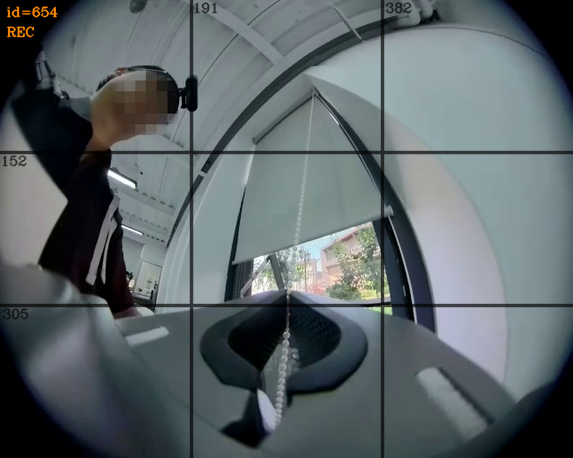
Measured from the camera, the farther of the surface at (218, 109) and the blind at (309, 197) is the surface at (218, 109).
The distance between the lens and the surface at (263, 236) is 60.5cm.
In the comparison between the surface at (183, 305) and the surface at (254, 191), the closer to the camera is the surface at (183, 305).
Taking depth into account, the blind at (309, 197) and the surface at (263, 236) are 26.9cm apart.
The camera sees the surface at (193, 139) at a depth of 136.2cm.
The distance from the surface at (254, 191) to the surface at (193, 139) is 149.3cm.
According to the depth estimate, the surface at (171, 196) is 224.6cm from the camera.
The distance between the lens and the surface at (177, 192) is 217.5cm.
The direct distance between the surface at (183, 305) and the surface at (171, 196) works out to 289.0cm.
